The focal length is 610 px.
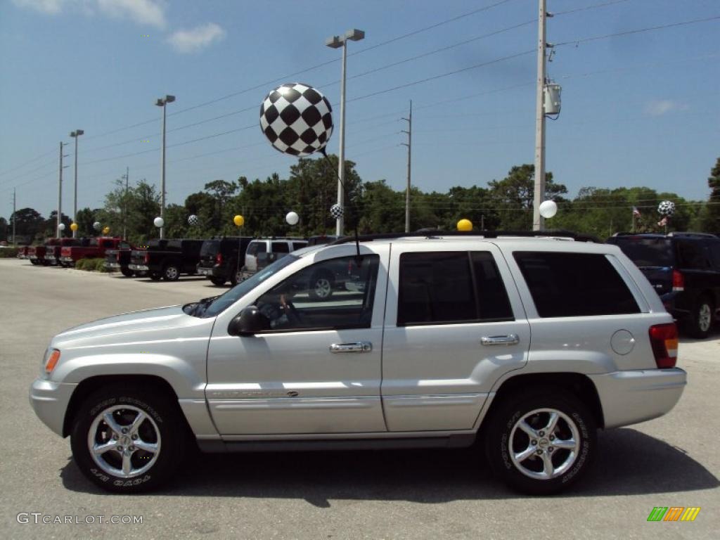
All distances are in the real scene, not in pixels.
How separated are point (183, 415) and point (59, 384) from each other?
2.78ft

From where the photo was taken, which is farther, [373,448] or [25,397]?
[25,397]

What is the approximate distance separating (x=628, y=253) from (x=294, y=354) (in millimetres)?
8813

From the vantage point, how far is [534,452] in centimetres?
418

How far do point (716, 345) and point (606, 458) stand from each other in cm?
688

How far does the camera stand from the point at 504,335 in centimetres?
413

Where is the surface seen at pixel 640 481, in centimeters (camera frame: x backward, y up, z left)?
(-449, -156, -207)

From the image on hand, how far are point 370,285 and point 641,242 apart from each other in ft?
27.6

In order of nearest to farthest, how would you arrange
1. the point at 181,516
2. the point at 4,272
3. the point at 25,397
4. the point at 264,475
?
the point at 181,516
the point at 264,475
the point at 25,397
the point at 4,272

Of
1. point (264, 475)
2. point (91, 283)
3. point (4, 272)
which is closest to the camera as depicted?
point (264, 475)

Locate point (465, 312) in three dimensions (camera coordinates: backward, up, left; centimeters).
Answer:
(-421, -30, -73)

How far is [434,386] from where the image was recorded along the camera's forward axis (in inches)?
161

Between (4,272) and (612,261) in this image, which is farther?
(4,272)

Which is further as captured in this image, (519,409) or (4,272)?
(4,272)

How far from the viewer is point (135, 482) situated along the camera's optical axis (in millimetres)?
4137

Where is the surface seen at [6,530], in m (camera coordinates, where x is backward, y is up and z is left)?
(-3.64, -1.56, 2.12)

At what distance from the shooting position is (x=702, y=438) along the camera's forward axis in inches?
215

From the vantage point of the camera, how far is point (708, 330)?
36.7ft

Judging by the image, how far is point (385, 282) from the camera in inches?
166

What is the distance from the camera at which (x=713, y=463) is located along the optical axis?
488 centimetres

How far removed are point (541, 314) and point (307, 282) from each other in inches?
65.0

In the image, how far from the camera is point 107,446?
13.5ft

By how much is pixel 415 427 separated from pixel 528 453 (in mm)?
796
